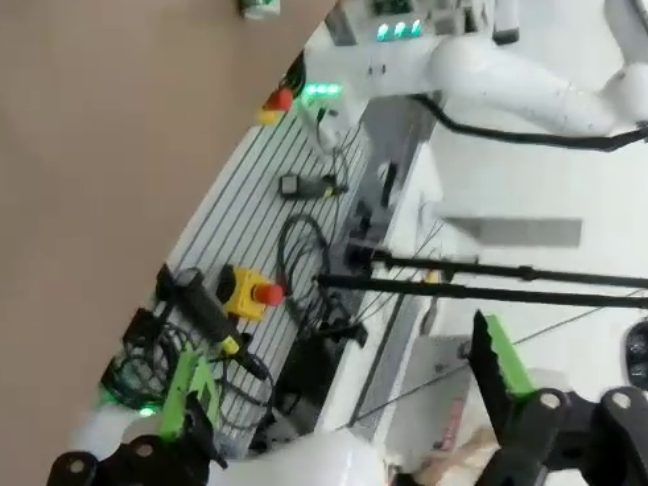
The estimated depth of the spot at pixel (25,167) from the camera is 36cm.
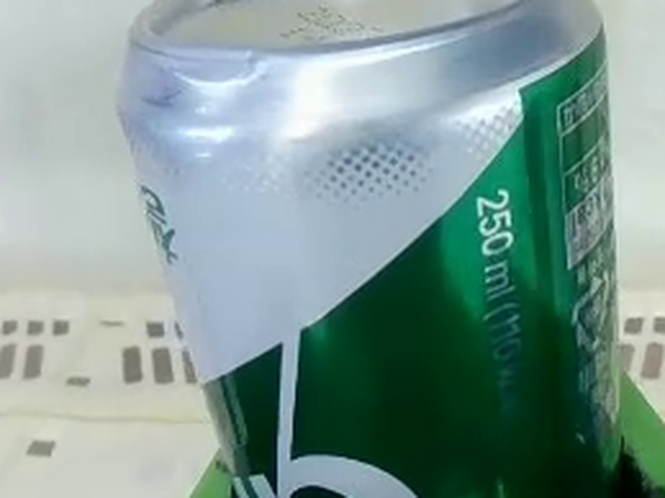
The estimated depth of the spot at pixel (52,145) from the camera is 36cm.
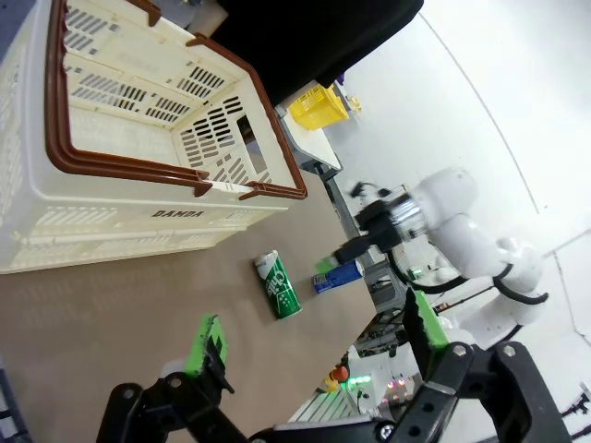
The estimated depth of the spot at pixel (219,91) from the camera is 55cm.
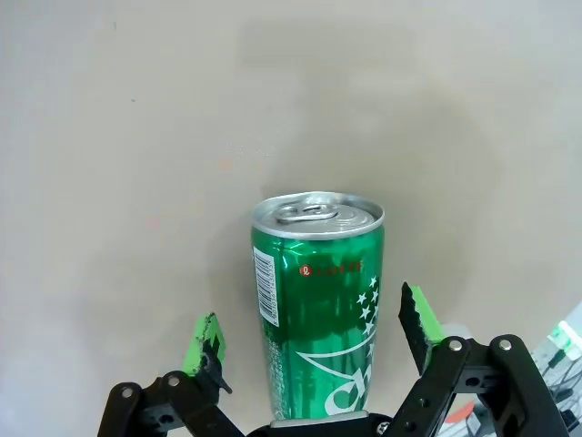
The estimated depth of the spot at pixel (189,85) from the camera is 13cm.
